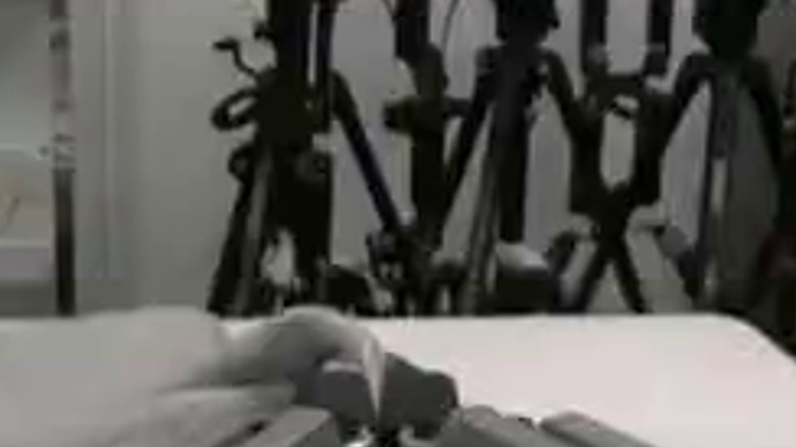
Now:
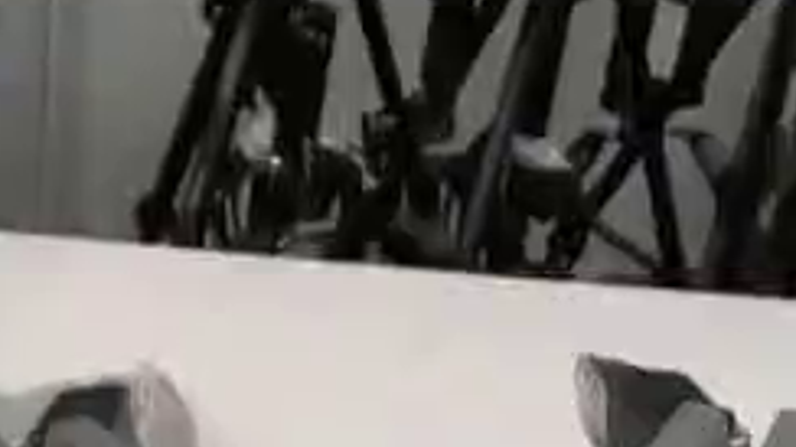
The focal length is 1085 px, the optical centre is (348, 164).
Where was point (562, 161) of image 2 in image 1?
[540, 261]
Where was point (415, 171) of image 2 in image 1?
[416, 281]
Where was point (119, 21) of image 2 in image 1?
[163, 187]
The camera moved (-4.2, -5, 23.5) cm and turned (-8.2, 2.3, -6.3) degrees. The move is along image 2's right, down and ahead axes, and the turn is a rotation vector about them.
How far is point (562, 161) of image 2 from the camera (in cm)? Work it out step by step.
Match in image 1: (540, 261)
Lens distortion: small
Corrected for the turn = (540, 261) rotated by (8.2, -2.3, 6.3) degrees = (492, 123)
Disparity in x = 492 - 562 = -70 px
Pixels from centre = 492 - 348 = 144 px
Depth = (focal length * move right - pixels from centre * move ahead) / disparity = (1085 * (-4.2) - 144 * 23.5) / (-70) = (-4557 - 3384) / (-70) = -7941 / (-70) = 113.4 cm
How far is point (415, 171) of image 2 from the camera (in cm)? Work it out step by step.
Match in image 1: (416, 281)
Lens distortion: small
Corrected for the turn = (416, 281) rotated by (8.2, -2.3, 6.3) degrees = (367, 130)
Disparity in x = 367 - 415 = -48 px
Pixels from centre = 367 - 348 = 19 px
Depth = (focal length * move right - pixels from centre * move ahead) / disparity = (1085 * (-4.2) - 19 * 23.5) / (-48) = (-4557 - 446.5) / (-48) = -5003.5 / (-48) = 104.2 cm
